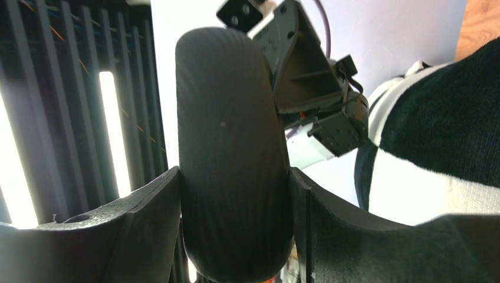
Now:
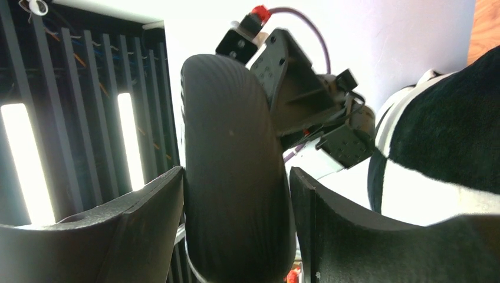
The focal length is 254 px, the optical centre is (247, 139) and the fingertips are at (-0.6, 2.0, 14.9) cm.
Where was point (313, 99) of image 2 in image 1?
[315, 80]
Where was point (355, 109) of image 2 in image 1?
[352, 96]
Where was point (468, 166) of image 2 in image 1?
[462, 157]
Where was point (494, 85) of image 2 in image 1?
[494, 76]
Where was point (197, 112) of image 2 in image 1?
[193, 93]
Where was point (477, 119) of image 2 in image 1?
[475, 110]
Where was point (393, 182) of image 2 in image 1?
[383, 171]
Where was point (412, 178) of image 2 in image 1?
[403, 168]
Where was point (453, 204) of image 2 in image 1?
[442, 195]
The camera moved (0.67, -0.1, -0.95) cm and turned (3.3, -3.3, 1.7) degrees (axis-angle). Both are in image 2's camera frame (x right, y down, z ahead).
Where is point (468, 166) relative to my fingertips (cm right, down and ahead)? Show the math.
Match in image 1: (462, 157)
Lens distortion: small
Without the rotation = (462, 157) rotated by (-3.3, 3.3, -1.7) degrees = (490, 166)
Disparity in x = 490 - 468 = 22 px
Pixels from centre = 490 - 247 = 243 px
Depth = (focal length * move right - pixels from centre * move ahead) / disparity = (254 * 0.67 - 243 * (-0.95)) / 22 = (170.18 - (-230.85)) / 22 = 401.03 / 22 = 18.2 cm
Right of the camera ~ 16.0 cm
Down from the camera ~ 1.9 cm
From the fingertips = (right, down, depth) - fingertips = (16.0, 1.9, 18.2) - (-0.6, 2.0, 14.9) = (16.6, -0.1, 3.3) cm
Is that point where the fingertips would close? no
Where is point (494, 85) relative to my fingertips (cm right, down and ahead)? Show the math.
Match in image 1: (494, 76)
Lens distortion: small
Without the rotation = (494, 76) rotated by (-3.3, 3.3, -1.7) degrees = (518, 80)
Disparity in x = 518 - 494 = 24 px
Pixels from centre = 518 - 247 = 271 px
Depth = (focal length * move right - pixels from centre * move ahead) / disparity = (254 * 0.67 - 271 * (-0.95)) / 24 = (170.18 - (-257.45)) / 24 = 427.63 / 24 = 17.8 cm
Right of the camera ~ 17.5 cm
Down from the camera ~ -3.9 cm
From the fingertips = (right, down, depth) - fingertips = (17.5, -3.9, 17.8) - (-0.6, 2.0, 14.9) = (18.1, -5.9, 2.9) cm
Is that point where the fingertips would close? no
